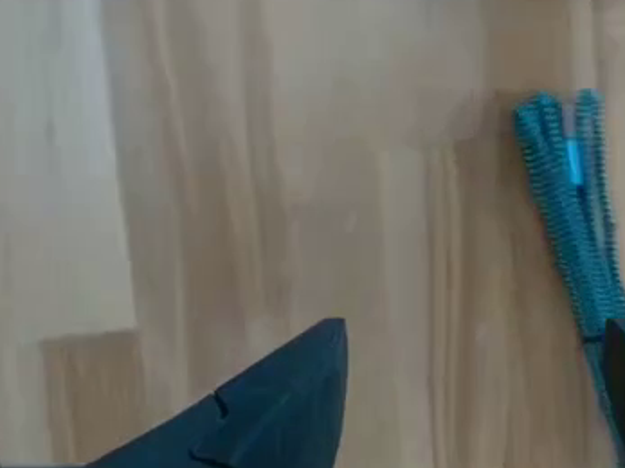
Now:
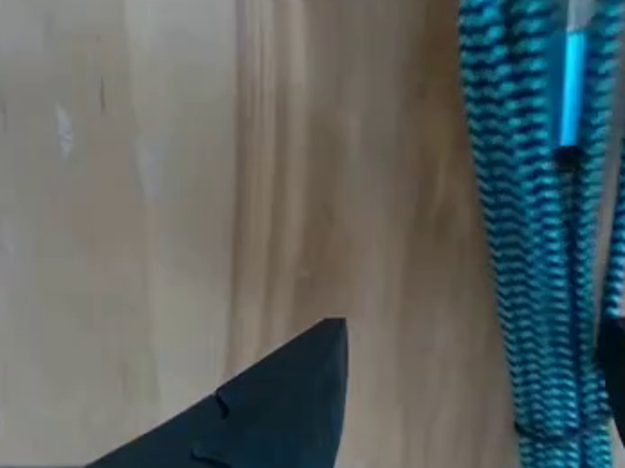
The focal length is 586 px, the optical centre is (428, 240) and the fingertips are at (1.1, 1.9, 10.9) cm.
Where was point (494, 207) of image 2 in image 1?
[554, 228]
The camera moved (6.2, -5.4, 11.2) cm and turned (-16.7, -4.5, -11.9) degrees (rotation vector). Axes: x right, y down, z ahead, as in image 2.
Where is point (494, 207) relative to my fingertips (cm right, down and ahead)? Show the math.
Same point in image 1: (554, 228)
Lens distortion: small
Corrected for the turn = (554, 228) rotated by (16.7, 4.5, 11.9) degrees = (628, 84)
Parallax in x = 628 - 494 = 134 px
Pixels from centre = 628 - 428 = 200 px
Depth = (focal length × move right - pixels from centre × move ahead) / parallax = (586 × 6.2 - 200 × 11.2) / 134 = (3633.2 - 2240) / 134 = 1393.2 / 134 = 10.4 cm
Right of the camera = (x - centre x) × depth / focal length = (494 - 428) × 10.4 / 586 = 1.2 cm
Down from the camera = (y - centre y) × depth / focal length = (207 - 240) × 10.4 / 586 = -0.6 cm
From the fingertips = (right, down, depth) - fingertips = (1.2, -0.6, 10.4) - (1.1, 1.9, 10.9) = (0.1, -2.5, -0.5) cm
Between the fingers? no
